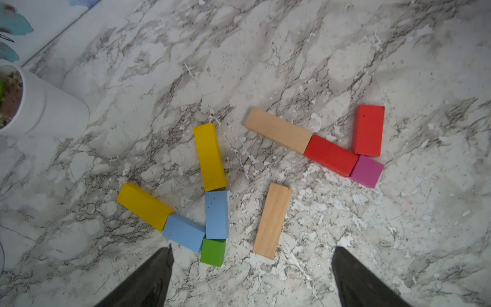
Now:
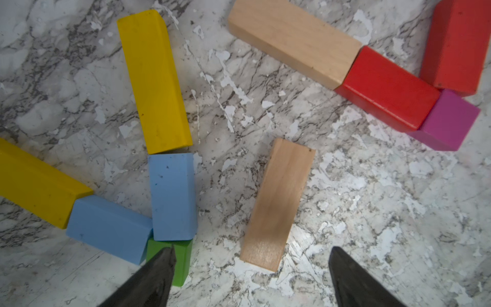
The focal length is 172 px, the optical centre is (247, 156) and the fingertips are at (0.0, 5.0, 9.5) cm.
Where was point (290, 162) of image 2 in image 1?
[278, 196]
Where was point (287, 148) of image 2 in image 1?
[276, 188]
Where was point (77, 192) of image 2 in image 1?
[169, 211]
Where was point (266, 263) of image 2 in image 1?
[268, 257]
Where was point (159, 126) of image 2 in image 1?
[211, 177]
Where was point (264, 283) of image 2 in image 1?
[268, 270]
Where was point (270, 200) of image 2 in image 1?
[268, 217]
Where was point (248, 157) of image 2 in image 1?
[257, 192]
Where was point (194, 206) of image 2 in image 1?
[227, 220]
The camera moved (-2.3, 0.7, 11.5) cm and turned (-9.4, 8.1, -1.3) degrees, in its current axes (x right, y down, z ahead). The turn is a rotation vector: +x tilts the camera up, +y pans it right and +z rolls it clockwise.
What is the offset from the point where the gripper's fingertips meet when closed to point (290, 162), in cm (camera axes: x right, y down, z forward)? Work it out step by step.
In image 1: (278, 196)
Lens distortion: small
Corrected for the turn = (278, 196) rotated by (9.4, -8.1, 1.3) degrees = (252, 167)
Shift in x = 252 - 290 = -38 px
Pixels from centre = 252 - 247 = 5 px
Depth = (focal length · move right - pixels from centre · move ahead) / shift = (172 · (-2.3) - 5 · 11.5) / (-38) = (-395.6 - 57.5) / (-38) = -453.1 / (-38) = 11.9 cm
Right of the camera = (x - centre x) · depth / focal length = (290 - 247) · 11.9 / 172 = 3.0 cm
Down from the camera = (y - centre y) · depth / focal length = (162 - 156) · 11.9 / 172 = 0.4 cm
Offset = (right, down, depth) - fingertips = (3.0, 0.4, 11.9) - (0.0, 5.0, 9.5) = (3.0, -4.6, 2.4) cm
Would the fingertips close on that exact spot? no
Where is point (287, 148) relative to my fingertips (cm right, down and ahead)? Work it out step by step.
In image 1: (276, 188)
Lens distortion: small
Corrected for the turn = (276, 188) rotated by (9.4, -8.1, 1.3) degrees = (251, 160)
Shift in x = 251 - 287 = -36 px
Pixels from centre = 251 - 247 = 4 px
Depth = (focal length · move right - pixels from centre · move ahead) / shift = (172 · (-2.3) - 4 · 11.5) / (-36) = (-395.6 - 46) / (-36) = -441.6 / (-36) = 12.3 cm
Right of the camera = (x - centre x) · depth / focal length = (287 - 247) · 12.3 / 172 = 2.9 cm
Down from the camera = (y - centre y) · depth / focal length = (148 - 156) · 12.3 / 172 = -0.6 cm
Offset = (right, down, depth) - fingertips = (2.9, -0.6, 12.3) - (0.0, 5.0, 9.5) = (2.9, -5.6, 2.8) cm
Would the fingertips close on that exact spot? no
